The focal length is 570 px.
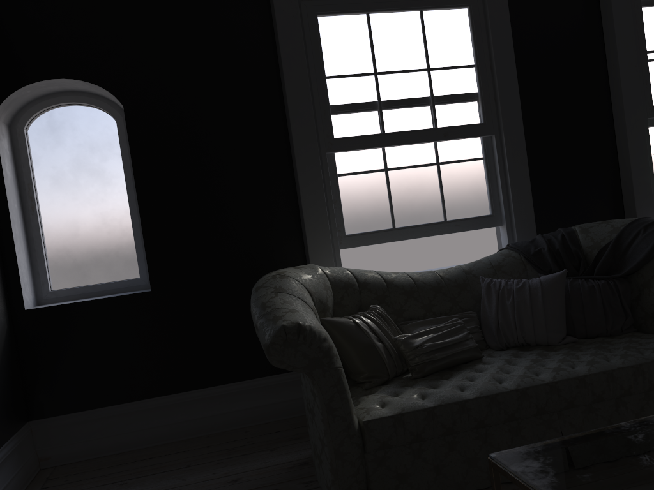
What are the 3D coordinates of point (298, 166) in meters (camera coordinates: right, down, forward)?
(-0.20, -0.65, 4.08)

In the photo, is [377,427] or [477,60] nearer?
[377,427]

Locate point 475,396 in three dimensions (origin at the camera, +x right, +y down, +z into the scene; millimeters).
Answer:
(727, 688, 2774)

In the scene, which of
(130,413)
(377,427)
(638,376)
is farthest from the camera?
(130,413)

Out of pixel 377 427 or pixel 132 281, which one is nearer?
pixel 377 427

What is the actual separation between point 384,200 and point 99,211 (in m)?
2.15

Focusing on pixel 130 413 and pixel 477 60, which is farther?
pixel 477 60

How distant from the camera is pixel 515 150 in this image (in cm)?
444

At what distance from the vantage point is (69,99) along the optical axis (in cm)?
416

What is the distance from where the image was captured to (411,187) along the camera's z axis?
4380mm

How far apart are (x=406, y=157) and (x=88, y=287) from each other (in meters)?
2.58

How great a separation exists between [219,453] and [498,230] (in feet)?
9.58

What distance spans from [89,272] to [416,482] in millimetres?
2866

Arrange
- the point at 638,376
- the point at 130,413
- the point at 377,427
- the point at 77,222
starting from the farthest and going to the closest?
the point at 77,222 > the point at 130,413 > the point at 638,376 > the point at 377,427

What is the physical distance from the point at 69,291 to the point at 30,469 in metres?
1.24

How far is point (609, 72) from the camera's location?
475 cm

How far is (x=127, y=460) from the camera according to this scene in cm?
376

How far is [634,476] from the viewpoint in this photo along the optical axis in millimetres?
1490

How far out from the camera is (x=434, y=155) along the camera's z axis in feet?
14.5

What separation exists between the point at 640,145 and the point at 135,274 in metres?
4.20

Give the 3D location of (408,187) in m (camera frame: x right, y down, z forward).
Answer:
(0.63, -0.53, 4.37)

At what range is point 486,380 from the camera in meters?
2.91

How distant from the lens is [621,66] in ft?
15.2
